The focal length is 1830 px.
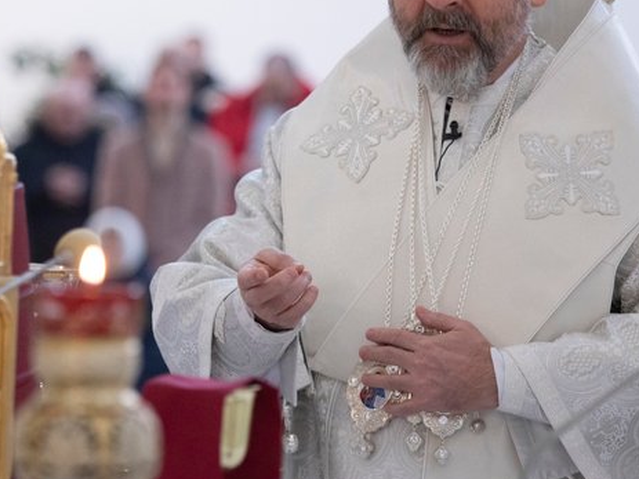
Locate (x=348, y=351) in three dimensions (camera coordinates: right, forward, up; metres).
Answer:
(0.06, 3.57, -0.22)

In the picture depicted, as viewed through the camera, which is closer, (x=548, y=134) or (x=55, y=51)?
(x=548, y=134)

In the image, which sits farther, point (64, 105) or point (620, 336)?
point (64, 105)

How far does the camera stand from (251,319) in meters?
3.42

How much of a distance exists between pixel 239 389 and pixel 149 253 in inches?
230

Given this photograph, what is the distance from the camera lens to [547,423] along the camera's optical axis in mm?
3419

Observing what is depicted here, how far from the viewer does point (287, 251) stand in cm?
379

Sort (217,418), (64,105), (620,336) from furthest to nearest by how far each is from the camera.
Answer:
(64,105) → (620,336) → (217,418)

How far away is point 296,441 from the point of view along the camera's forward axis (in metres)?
3.57

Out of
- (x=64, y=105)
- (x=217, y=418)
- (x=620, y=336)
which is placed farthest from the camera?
(x=64, y=105)

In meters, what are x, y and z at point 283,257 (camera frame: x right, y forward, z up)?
(-0.06, 3.28, -0.03)

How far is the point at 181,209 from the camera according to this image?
788 cm

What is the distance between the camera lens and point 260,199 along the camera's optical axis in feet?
12.9

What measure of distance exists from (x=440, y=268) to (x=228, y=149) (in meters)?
4.96

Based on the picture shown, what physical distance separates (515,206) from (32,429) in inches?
82.9

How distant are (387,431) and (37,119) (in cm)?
488

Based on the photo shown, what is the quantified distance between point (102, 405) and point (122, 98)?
702 centimetres

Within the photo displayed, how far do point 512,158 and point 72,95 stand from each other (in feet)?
15.1

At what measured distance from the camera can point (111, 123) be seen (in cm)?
827

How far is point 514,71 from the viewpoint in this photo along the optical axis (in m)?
3.78

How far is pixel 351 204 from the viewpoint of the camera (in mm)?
3777

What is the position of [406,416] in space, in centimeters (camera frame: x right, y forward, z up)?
(16, 346, -33)

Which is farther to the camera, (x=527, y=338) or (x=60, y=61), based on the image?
(x=60, y=61)
